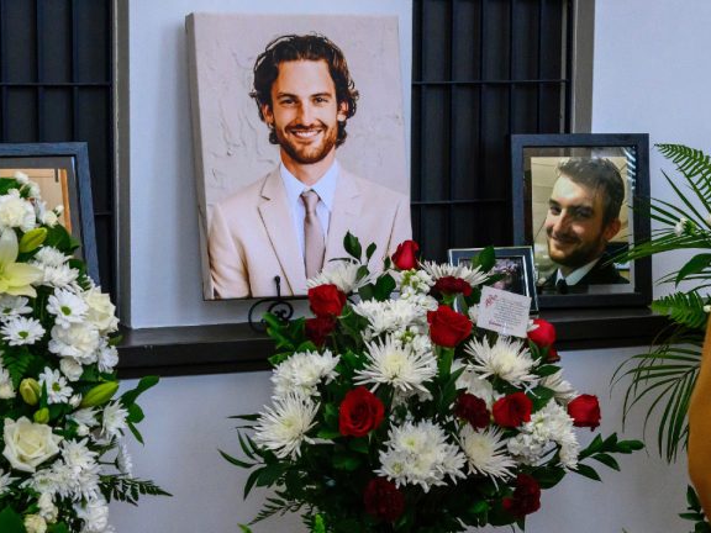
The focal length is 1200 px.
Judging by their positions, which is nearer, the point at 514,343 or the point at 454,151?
the point at 514,343

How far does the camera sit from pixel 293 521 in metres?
3.37

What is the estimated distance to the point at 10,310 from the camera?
218 cm

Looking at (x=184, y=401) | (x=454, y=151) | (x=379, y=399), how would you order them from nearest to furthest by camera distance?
1. (x=379, y=399)
2. (x=184, y=401)
3. (x=454, y=151)

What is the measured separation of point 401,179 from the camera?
3.58 metres

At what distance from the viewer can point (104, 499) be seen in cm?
239

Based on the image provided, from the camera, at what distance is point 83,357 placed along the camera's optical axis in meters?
2.22

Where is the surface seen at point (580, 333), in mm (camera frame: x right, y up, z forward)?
(677, -202, 3621)

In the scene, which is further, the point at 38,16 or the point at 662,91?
the point at 662,91

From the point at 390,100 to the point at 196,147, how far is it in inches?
23.6

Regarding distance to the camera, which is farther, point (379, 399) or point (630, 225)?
point (630, 225)

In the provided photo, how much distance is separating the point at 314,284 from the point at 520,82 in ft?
4.80

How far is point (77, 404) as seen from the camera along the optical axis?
224cm

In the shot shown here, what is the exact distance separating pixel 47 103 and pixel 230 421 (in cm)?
103

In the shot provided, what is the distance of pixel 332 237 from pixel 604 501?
47.6 inches

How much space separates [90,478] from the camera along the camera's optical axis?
2.23 metres

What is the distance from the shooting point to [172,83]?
338 cm

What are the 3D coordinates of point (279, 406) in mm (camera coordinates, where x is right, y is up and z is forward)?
(-159, -293, 2507)

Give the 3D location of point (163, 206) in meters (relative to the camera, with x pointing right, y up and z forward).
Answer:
(-0.55, 0.17, 3.40)

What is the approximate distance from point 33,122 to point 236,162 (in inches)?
22.6

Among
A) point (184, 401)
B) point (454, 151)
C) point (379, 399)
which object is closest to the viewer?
point (379, 399)

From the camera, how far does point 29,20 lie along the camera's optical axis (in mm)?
3318

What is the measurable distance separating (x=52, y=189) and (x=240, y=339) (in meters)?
0.64
